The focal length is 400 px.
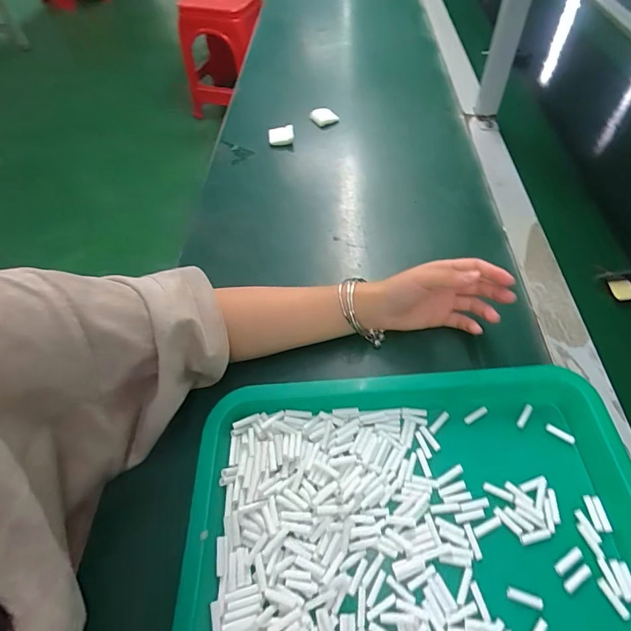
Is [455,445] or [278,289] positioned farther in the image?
[278,289]

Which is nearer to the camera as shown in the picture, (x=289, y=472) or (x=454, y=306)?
(x=289, y=472)

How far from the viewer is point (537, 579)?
28.7 centimetres

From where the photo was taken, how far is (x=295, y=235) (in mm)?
490

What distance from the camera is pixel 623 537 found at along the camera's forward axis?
29.2 cm

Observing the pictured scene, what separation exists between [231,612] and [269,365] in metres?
0.181

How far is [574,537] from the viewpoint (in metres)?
0.297

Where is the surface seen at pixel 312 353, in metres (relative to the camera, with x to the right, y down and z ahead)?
(-0.001, 0.035, 0.400)

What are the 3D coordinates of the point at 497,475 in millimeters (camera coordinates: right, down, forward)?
(149, 128, 324)

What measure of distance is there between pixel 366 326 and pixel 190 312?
0.161 metres

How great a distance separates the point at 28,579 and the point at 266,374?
200mm

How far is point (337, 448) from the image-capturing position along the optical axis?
344 mm

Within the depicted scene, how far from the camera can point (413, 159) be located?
2.021 ft

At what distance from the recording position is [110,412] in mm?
315

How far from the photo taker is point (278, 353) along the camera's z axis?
39.7 centimetres

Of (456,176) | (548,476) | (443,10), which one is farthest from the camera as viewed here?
(443,10)

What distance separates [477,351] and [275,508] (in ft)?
0.761

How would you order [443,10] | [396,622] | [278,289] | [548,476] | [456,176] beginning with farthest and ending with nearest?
[443,10] > [456,176] > [278,289] > [548,476] > [396,622]

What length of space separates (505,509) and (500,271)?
0.643ft

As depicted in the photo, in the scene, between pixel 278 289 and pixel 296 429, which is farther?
pixel 278 289

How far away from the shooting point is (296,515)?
319 millimetres

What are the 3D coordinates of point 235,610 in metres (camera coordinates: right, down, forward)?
(-0.051, 0.194, 0.294)

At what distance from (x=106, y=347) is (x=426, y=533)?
0.859 ft
